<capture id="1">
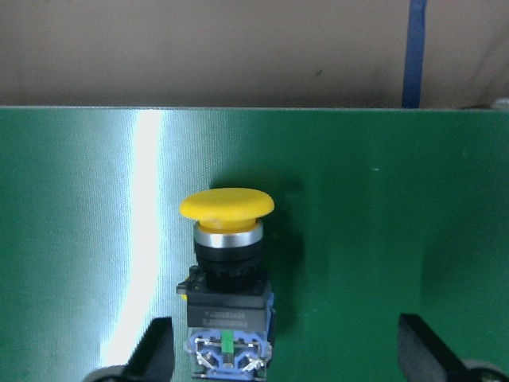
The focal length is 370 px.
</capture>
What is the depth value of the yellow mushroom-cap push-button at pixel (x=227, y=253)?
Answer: about 5.8 in
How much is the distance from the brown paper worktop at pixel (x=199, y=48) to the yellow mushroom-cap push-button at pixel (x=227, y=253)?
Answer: about 5.7 in
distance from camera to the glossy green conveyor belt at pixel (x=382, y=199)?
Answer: about 6.5 in
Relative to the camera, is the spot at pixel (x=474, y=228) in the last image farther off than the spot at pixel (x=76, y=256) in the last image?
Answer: no
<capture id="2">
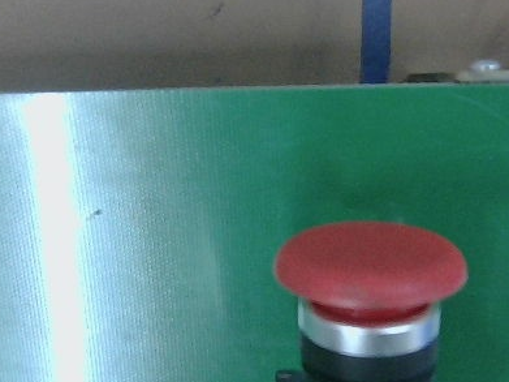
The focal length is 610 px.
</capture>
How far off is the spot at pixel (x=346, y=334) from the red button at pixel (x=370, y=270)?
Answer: about 0.6 in
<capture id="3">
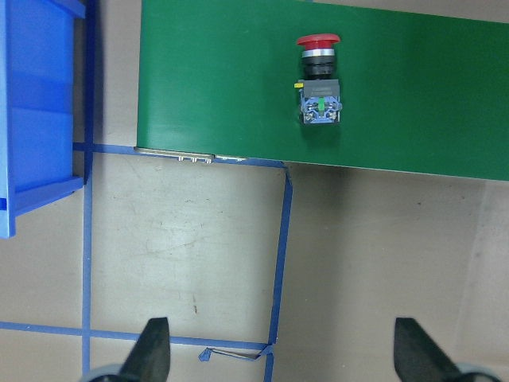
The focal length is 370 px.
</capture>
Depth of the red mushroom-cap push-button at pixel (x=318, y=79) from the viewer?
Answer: about 13.8 in
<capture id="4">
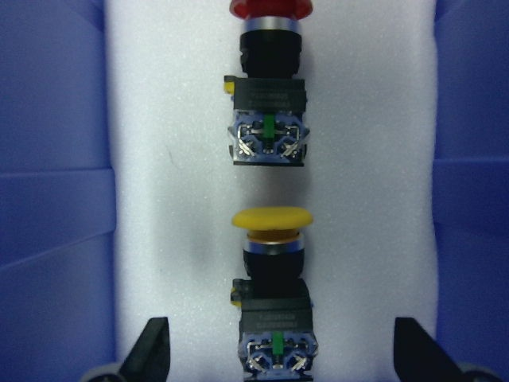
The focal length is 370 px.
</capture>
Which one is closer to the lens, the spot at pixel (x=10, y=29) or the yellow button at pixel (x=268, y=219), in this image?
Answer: the spot at pixel (x=10, y=29)
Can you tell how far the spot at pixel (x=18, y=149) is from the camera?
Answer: about 5.0 in
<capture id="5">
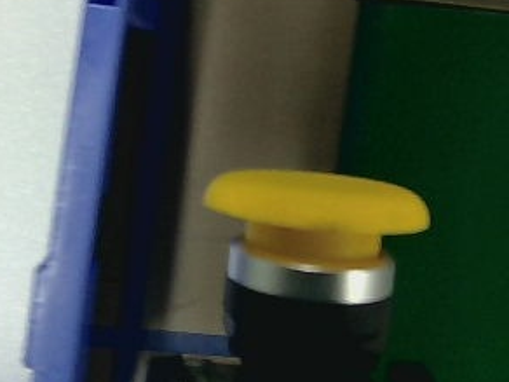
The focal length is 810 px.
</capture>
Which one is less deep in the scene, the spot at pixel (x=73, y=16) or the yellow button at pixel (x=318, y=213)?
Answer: the yellow button at pixel (x=318, y=213)
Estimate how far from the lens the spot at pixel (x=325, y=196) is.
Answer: about 5.6 in
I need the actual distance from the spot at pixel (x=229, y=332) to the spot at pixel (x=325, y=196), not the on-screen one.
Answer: about 1.2 in
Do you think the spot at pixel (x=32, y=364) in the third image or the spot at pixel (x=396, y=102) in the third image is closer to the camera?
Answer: the spot at pixel (x=396, y=102) in the third image
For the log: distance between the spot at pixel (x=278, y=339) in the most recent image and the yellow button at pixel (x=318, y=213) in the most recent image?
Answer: about 0.9 in
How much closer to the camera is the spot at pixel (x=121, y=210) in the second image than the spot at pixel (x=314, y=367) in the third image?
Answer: 12.7 in
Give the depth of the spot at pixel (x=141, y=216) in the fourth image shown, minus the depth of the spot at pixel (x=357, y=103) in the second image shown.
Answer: 1.8 in
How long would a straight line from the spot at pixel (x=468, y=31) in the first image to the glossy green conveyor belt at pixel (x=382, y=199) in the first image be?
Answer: about 4.9 in
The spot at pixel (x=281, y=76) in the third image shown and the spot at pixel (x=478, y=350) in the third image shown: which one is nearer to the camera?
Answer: the spot at pixel (x=281, y=76) in the third image shown
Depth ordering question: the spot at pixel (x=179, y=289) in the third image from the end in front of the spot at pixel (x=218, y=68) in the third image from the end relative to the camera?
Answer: no
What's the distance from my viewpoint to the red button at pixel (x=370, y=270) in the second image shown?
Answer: about 5.0 in
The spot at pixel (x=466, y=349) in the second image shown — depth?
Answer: about 6.3 in
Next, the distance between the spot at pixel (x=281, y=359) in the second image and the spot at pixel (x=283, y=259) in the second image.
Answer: about 1.8 in
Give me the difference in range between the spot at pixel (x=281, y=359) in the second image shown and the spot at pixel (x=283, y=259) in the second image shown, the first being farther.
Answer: about 1.2 in
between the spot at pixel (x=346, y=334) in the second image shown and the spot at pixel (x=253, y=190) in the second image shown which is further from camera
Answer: the spot at pixel (x=253, y=190) in the second image shown
